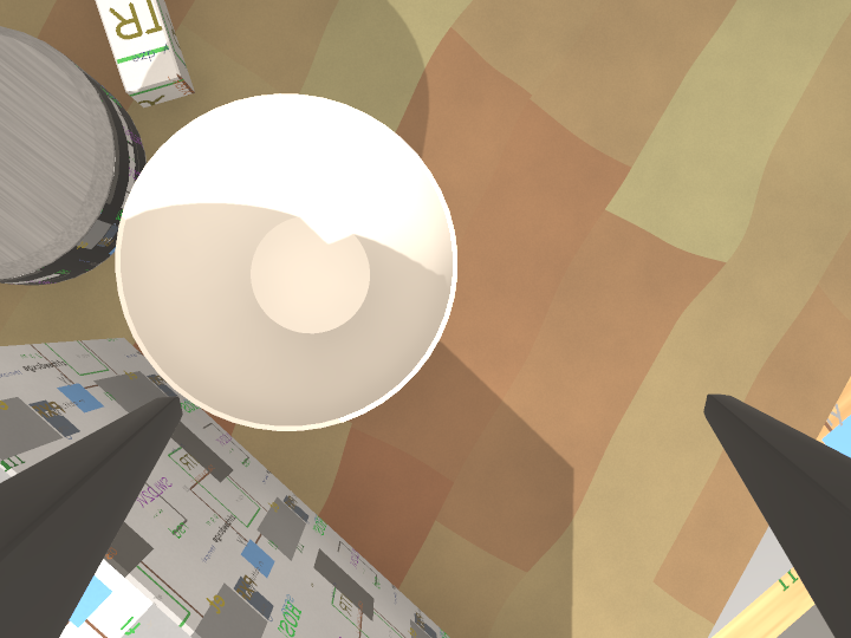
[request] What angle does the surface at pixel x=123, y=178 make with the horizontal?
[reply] Roughly 90°.
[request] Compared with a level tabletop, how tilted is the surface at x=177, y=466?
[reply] Roughly 90°.
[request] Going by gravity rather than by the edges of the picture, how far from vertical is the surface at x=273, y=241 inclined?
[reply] Roughly 90°.
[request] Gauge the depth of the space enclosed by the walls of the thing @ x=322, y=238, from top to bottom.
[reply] Roughly 4.8 centimetres.
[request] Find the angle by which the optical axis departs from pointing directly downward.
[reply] Roughly 4°.
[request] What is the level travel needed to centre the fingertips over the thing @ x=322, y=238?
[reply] Roughly 5.3 centimetres.
